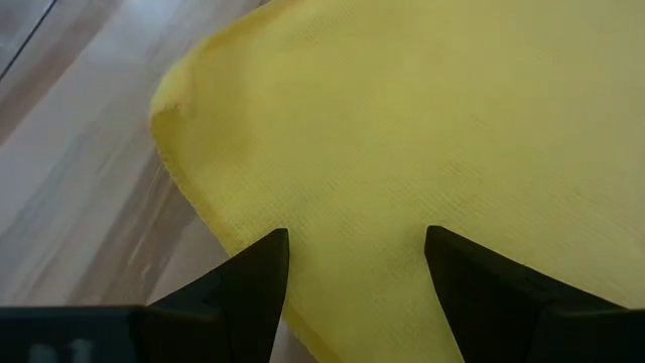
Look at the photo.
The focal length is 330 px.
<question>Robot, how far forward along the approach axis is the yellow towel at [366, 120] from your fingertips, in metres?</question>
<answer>0.044 m.</answer>
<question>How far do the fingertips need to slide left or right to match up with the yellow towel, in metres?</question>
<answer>Right 0.007 m.</answer>
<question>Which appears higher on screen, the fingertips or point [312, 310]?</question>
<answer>The fingertips.</answer>
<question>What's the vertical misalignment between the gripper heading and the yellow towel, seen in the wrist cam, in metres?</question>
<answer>Up 0.033 m.</answer>
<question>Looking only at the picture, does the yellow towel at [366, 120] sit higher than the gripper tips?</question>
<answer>Yes.</answer>
